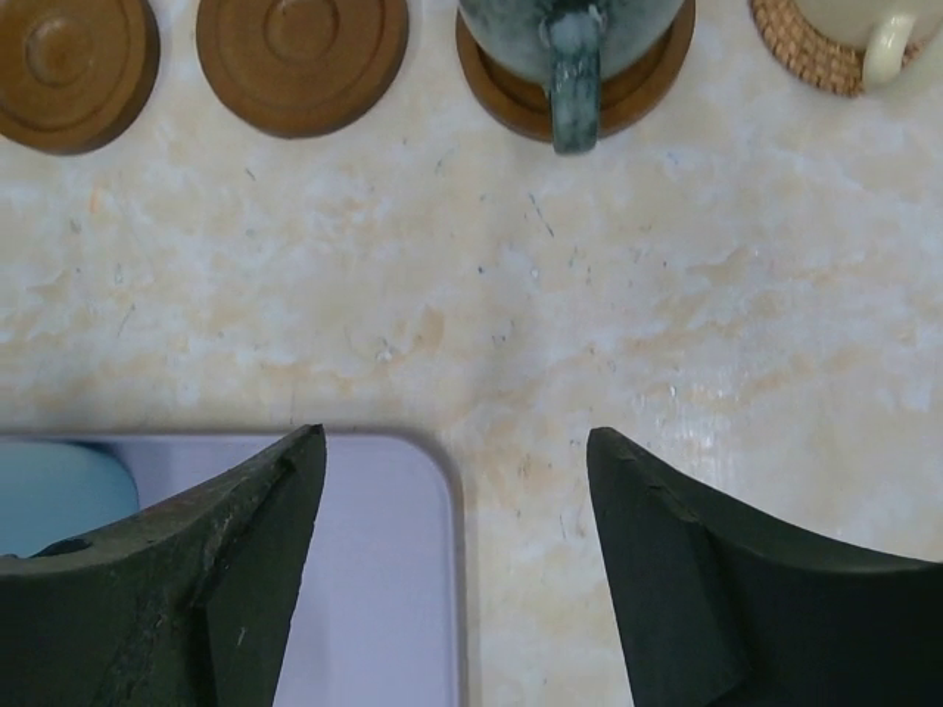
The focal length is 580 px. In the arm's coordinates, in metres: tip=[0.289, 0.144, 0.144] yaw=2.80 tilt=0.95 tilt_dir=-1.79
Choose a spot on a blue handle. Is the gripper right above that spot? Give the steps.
Blue handle: at (575, 33)
Where the gripper would land: (504, 417)
Error right in the picture: about 0.033 m
Error up in the picture: about 0.132 m
Picture right, in the arm's axes = (cos(yaw), sin(yaw)) = (cos(2.80), sin(2.80)) = (-0.942, 0.335)
Picture up, in the arm's axes = (-sin(yaw), cos(yaw)) = (-0.335, -0.942)
Move = error right * picture right + error up * picture up = 0.033 * (-0.942, 0.335) + 0.132 * (-0.335, -0.942) = (-0.075, -0.113) m
New position = tip + move = (0.289, 0.144) + (-0.075, -0.113) = (0.214, 0.031) m
Distance to move = sqrt((-0.075)^2 + (-0.113)^2) = 0.136 m
Lined up (within 0.02 m)? 0.136 >= 0.02, so no
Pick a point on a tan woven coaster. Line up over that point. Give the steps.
Tan woven coaster: at (830, 65)
Where the gripper would land: (504, 417)
Error right in the picture: about 0.147 m
Error up in the picture: about 0.157 m
Picture right, in the arm's axes = (cos(yaw), sin(yaw)) = (cos(2.80), sin(2.80)) = (-0.942, 0.335)
Picture up, in the arm's axes = (-sin(yaw), cos(yaw)) = (-0.335, -0.942)
Move = error right * picture right + error up * picture up = 0.147 * (-0.942, 0.335) + 0.157 * (-0.335, -0.942) = (-0.191, -0.099) m
New position = tip + move = (0.289, 0.144) + (-0.191, -0.099) = (0.098, 0.045) m
Distance to move = sqrt((-0.191)^2 + (-0.099)^2) = 0.215 m
Lined up before the move (within 0.02 m)? 0.215 >= 0.02, so no
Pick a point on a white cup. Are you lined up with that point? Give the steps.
White cup: at (878, 28)
Where the gripper would land: (504, 417)
Error right in the picture: about 0.156 m
Error up in the picture: about 0.159 m
Picture right, in the arm's axes = (cos(yaw), sin(yaw)) = (cos(2.80), sin(2.80)) = (-0.942, 0.335)
Picture up, in the arm's axes = (-sin(yaw), cos(yaw)) = (-0.335, -0.942)
Move = error right * picture right + error up * picture up = 0.156 * (-0.942, 0.335) + 0.159 * (-0.335, -0.942) = (-0.200, -0.098) m
New position = tip + move = (0.289, 0.144) + (-0.200, -0.098) = (0.089, 0.046) m
Distance to move = sqrt((-0.200)^2 + (-0.098)^2) = 0.223 m
Lined up (within 0.02 m)? 0.223 >= 0.02, so no
